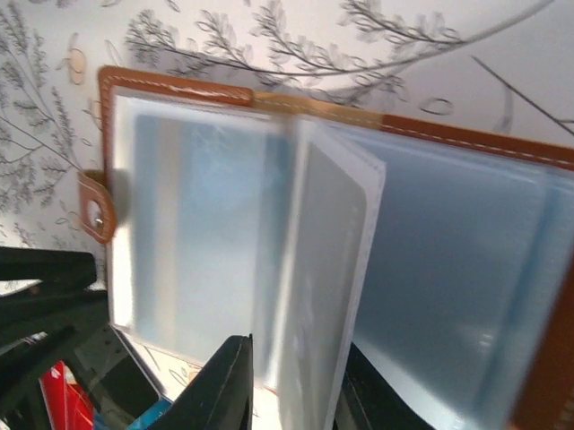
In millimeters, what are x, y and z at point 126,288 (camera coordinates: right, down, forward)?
(-61, 28, 144)

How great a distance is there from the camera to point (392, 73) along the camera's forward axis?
101 millimetres

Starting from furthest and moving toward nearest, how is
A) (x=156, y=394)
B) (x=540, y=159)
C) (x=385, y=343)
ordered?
(x=156, y=394) > (x=385, y=343) > (x=540, y=159)

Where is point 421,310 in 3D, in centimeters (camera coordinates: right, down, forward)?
(3.7, 2.6, 10.6)

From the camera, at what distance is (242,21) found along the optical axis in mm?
116

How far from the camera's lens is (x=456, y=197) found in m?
0.096

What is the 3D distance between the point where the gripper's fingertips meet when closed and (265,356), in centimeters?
4.3

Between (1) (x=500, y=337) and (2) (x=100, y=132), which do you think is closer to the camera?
(1) (x=500, y=337)

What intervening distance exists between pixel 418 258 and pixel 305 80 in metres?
0.059

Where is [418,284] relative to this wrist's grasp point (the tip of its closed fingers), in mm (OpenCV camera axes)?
(34, -16, 10)

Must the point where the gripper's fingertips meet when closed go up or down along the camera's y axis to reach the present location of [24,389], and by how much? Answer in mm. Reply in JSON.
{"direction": "down", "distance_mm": 30}

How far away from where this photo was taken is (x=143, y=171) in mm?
128

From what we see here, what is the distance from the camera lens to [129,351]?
0.179 meters

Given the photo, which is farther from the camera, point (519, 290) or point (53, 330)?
point (53, 330)

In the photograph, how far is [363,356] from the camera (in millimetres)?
77

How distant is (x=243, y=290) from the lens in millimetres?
129

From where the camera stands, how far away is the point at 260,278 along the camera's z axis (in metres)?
0.126

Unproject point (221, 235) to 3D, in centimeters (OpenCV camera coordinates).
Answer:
(-2.1, 0.7, 12.5)

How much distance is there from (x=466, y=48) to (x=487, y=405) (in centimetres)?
9.5

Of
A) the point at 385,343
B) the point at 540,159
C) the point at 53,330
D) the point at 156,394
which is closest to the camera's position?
the point at 540,159

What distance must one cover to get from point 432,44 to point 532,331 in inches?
3.02

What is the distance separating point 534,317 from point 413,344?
3.2 centimetres

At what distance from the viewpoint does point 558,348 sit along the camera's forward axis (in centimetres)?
9.6

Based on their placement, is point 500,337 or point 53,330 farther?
point 53,330

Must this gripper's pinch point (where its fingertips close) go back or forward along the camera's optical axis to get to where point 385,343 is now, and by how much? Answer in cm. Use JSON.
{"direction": "forward", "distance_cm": 1.8}

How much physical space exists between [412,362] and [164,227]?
0.089 metres

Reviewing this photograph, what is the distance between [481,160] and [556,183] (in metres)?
0.017
